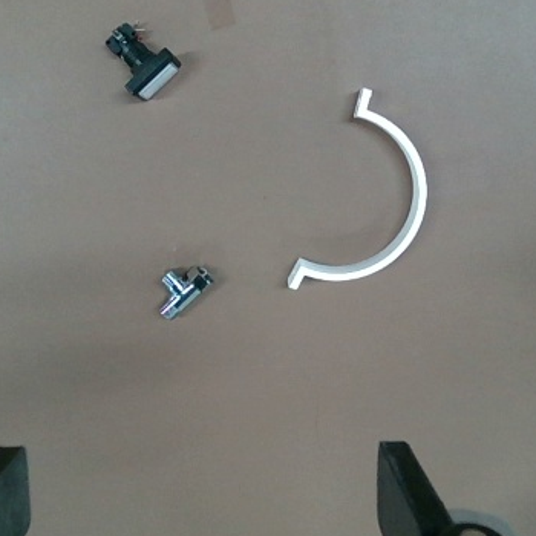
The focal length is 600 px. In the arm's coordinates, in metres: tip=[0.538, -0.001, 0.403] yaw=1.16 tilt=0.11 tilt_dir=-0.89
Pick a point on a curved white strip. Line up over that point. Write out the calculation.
Curved white strip: at (305, 268)
Spot straight below the gripper: (253, 221)
Gap right in the image ≈ 0.049 m
Gap up in the image ≈ -0.044 m
Image right, in the arm's axes = (cos(yaw), sin(yaw)) = (cos(1.16), sin(1.16)) = (0.399, 0.917)
Image up, in the arm's axes = (-sin(yaw), cos(yaw)) = (-0.917, 0.399)
Move = gap right × image right + gap up × image up = 0.049 × (0.399, 0.917) + (-0.044) × (-0.917, 0.399) = (0.060, 0.027) m
Goal = tip + move = (0.538, -0.001) + (0.060, 0.027) = (0.598, 0.026) m
Distance to move = √(0.060² + 0.027²) = 0.066 m
Lined up already (within 0.02 m)? 0.066 ≥ 0.02, so no
